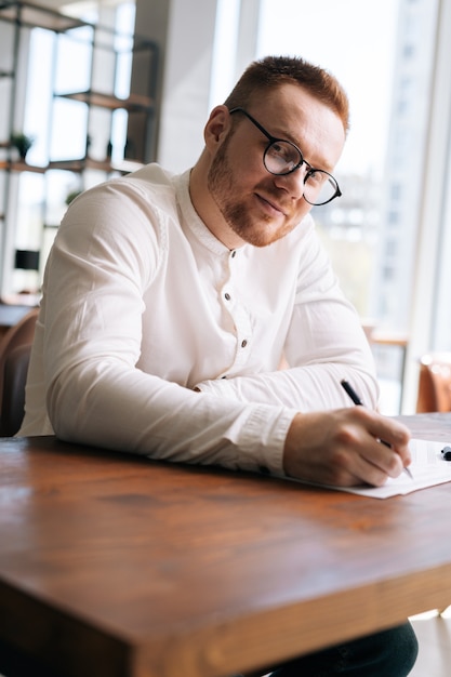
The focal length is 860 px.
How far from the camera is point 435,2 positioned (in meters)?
5.90

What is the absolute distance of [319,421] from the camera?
105cm

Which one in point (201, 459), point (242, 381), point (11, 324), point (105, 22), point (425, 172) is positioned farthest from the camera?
point (105, 22)

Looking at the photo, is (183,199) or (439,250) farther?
(439,250)

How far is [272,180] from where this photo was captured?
1.57 m

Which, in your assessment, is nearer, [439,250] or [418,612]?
[418,612]

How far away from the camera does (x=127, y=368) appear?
1188mm

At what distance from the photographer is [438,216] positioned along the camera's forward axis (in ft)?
19.5

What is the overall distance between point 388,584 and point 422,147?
561 cm

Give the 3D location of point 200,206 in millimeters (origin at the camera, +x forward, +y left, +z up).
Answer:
(1641, 47, 252)

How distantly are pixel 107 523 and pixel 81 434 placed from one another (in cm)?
41

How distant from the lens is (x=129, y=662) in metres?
0.51

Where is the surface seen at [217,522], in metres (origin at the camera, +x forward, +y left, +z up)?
(0.82, 0.01, -0.17)

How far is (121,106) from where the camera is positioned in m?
6.50

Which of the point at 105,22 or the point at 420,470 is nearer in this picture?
the point at 420,470

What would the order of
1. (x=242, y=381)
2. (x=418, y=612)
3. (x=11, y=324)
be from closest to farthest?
(x=418, y=612)
(x=242, y=381)
(x=11, y=324)

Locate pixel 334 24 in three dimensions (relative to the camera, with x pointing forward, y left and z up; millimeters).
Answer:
(5953, -753, 2164)

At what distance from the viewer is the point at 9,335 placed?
2564 mm

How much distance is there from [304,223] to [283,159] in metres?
0.36

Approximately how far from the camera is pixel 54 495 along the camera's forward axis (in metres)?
0.87

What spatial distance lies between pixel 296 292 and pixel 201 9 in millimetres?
4944

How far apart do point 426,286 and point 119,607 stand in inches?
222

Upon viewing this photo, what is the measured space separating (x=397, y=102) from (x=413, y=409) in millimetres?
2106
